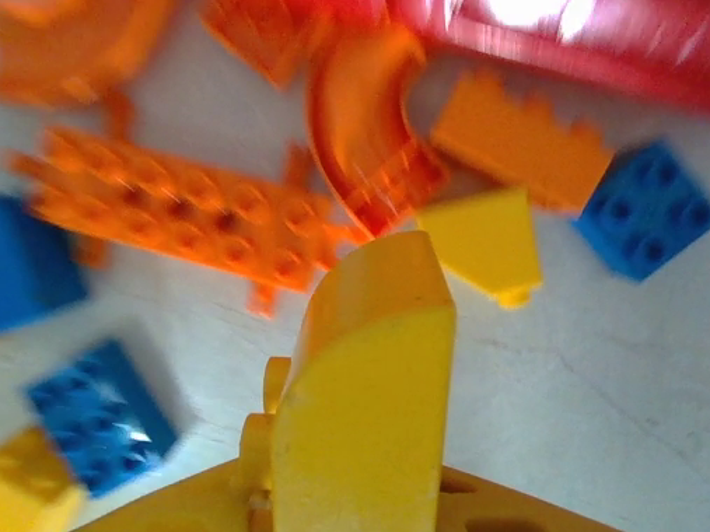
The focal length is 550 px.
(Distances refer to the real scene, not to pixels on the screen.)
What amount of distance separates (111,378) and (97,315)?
0.03 metres

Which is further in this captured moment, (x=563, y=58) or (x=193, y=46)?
(x=193, y=46)

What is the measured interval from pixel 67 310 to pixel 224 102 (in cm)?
8.9

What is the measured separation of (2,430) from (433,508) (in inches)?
8.31

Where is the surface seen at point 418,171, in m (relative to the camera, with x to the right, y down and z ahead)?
(0.019, -0.029, 0.173)

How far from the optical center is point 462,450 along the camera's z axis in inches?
7.90

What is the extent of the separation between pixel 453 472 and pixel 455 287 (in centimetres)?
11.5

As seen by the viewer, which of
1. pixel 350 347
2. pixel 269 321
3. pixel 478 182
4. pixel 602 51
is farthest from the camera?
pixel 269 321

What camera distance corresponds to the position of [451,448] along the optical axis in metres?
0.20

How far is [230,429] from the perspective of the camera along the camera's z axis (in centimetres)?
20.3

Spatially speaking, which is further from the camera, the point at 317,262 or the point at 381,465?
the point at 317,262

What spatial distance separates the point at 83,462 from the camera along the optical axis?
18.4cm

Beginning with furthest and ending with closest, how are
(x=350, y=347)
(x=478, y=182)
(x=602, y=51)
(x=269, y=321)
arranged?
(x=269, y=321)
(x=478, y=182)
(x=602, y=51)
(x=350, y=347)

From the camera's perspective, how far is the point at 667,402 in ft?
0.64

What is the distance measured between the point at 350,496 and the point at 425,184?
4.96 inches

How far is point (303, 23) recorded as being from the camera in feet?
0.57

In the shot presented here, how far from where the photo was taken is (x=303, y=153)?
186 mm

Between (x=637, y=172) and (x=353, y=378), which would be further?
(x=637, y=172)

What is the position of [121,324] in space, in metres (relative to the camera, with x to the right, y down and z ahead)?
(-0.087, 0.022, 0.200)

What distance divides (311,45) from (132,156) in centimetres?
6.7

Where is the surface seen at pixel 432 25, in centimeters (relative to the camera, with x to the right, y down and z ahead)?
(2.1, -6.4, 15.0)

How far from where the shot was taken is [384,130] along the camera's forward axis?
0.576 feet

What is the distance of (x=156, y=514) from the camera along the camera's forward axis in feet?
0.23
